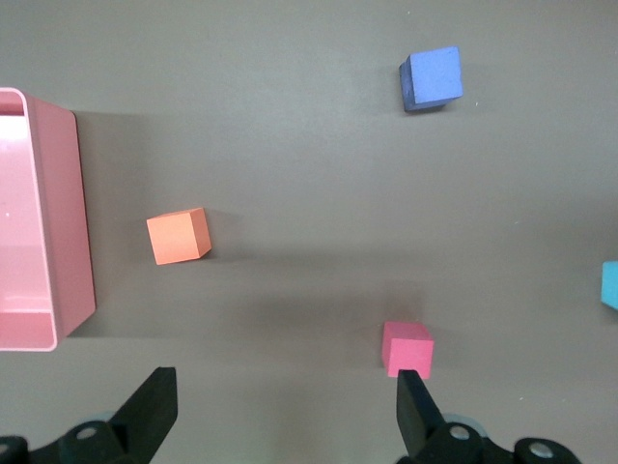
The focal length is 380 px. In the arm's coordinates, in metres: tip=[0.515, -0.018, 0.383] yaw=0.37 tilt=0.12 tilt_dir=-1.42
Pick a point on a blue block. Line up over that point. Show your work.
Blue block: at (430, 72)
Spot straight below the gripper: (312, 223)
Offset right in the image ~ 0.148 m
Offset up in the image ~ 0.193 m
Image right, in the arm's axes = (cos(yaw), sin(yaw)) = (cos(0.37), sin(0.37)) = (0.932, 0.362)
Image up, in the arm's axes = (-sin(yaw), cos(yaw)) = (-0.362, 0.932)
Move = offset right * image right + offset up * image up = 0.148 * (0.932, 0.362) + 0.193 * (-0.362, 0.932) = (0.068, 0.233) m
New position = tip + move = (0.515, -0.018) + (0.068, 0.233) = (0.583, 0.215) m
Length of the move = sqrt(0.068**2 + 0.233**2) = 0.243 m
Lined up before the move (within 0.02 m)? 0.243 >= 0.02, so no
